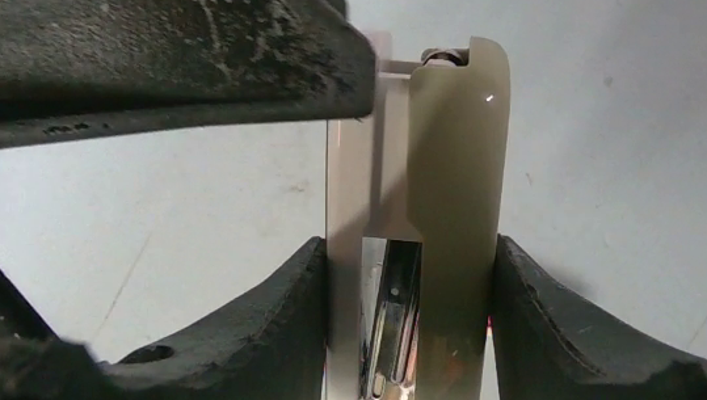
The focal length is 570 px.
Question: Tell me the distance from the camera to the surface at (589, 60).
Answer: 32.2 cm.

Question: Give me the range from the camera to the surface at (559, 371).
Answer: It's 7.2 cm away.

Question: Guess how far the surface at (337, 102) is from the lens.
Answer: About 9.6 cm.

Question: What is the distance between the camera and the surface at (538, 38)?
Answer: 32.9 cm from the camera.

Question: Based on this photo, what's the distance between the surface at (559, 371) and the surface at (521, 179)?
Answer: It comes to 25.2 cm.

